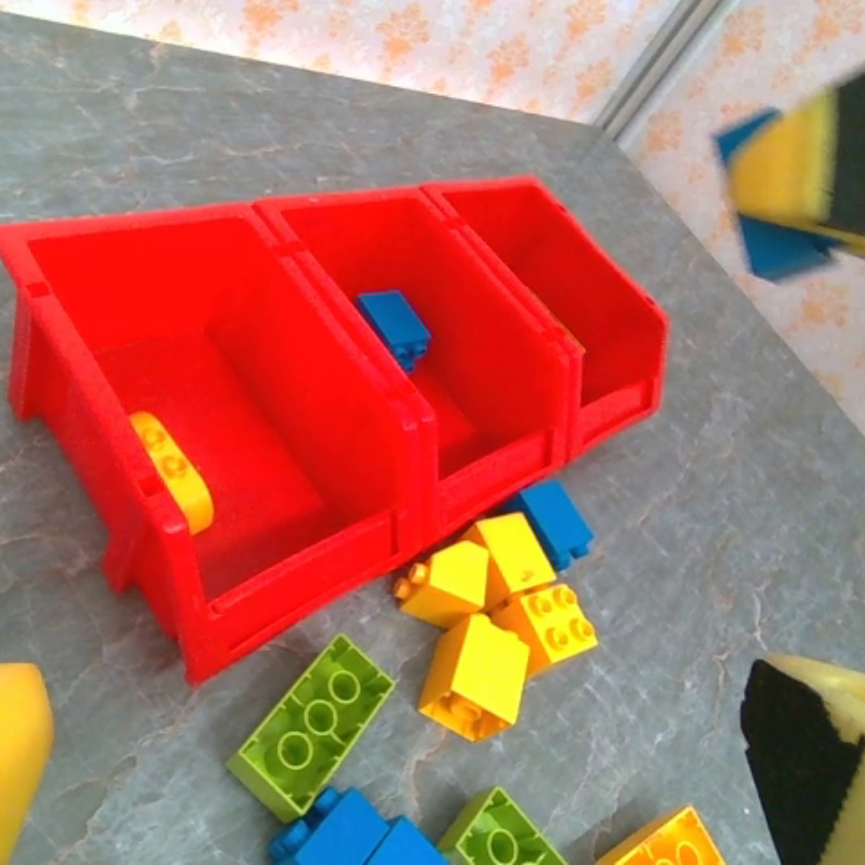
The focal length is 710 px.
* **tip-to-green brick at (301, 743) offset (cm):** left: 3.3; down: 14.5; forward: 11.6
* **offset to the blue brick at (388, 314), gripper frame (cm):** left: 0.3; down: 4.4; forward: 32.7
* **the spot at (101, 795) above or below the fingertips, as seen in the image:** below
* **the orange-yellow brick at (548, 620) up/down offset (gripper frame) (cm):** down: 14.5
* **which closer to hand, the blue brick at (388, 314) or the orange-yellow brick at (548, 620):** orange-yellow brick
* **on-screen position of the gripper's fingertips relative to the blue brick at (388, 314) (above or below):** below
